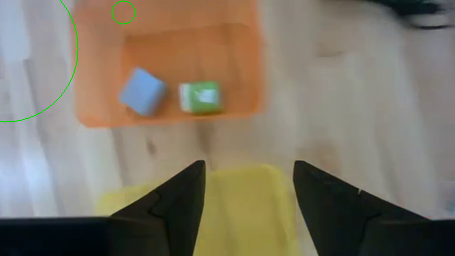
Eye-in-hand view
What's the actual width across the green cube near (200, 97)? 4.4 cm.
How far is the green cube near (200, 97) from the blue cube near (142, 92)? 7.1 cm.
